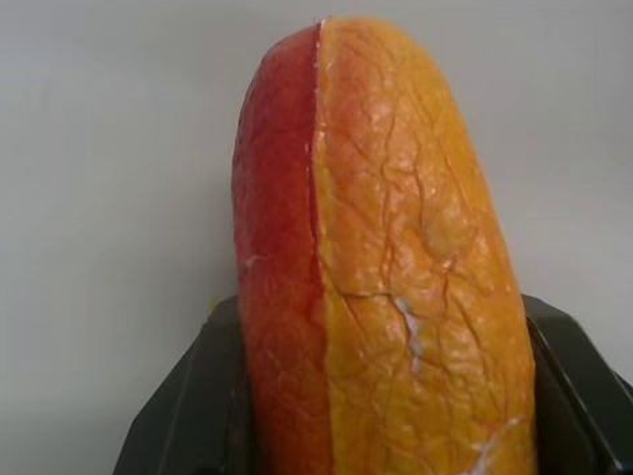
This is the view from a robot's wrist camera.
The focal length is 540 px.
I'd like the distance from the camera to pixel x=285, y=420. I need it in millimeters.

60 mm.

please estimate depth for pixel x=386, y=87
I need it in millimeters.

69 mm.

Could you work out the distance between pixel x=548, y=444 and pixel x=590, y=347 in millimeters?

15 mm.

